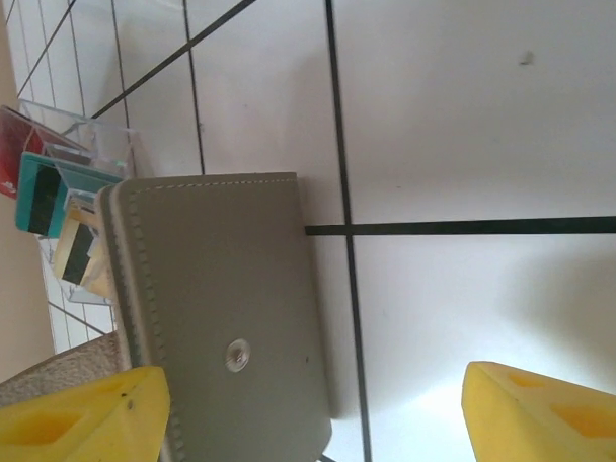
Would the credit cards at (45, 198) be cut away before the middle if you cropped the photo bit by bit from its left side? Yes
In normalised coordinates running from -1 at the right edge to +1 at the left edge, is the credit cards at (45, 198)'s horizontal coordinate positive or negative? Positive
